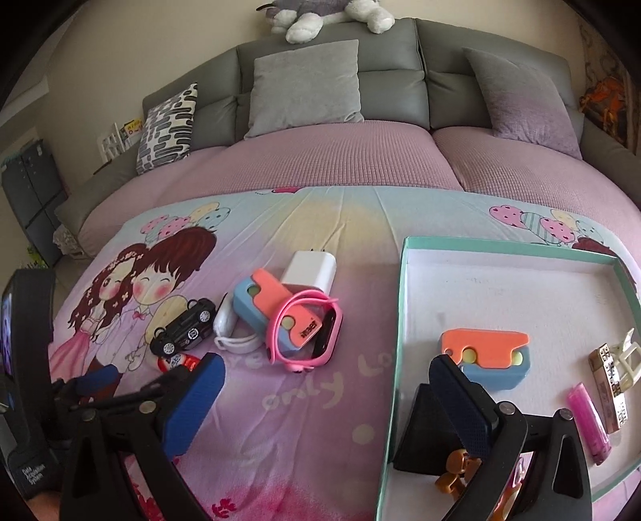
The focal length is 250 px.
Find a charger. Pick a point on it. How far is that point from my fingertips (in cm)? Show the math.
Where the fingertips would meet: at (327, 351), depth ≈ 12.9 cm
Charger: at (310, 270), depth ≈ 20.9 cm
Ahead = object depth − fingertip depth = 20.9 − 12.9 = 8.0 cm
Right of the fingertips ≈ -1.3 cm
Down from the fingertips ≈ -4.7 cm
Total distance = √(ahead² + right² + down²) = √(8.0² + (-1.3)² + (-4.7)²) = 9.4 cm
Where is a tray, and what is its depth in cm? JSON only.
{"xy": [508, 244], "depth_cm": 17.9}
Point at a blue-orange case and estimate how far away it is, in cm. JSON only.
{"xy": [260, 300], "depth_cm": 18.1}
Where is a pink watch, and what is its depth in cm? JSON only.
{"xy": [306, 328], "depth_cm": 17.8}
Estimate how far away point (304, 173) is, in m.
0.42
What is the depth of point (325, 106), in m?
0.63
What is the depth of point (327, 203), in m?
0.32
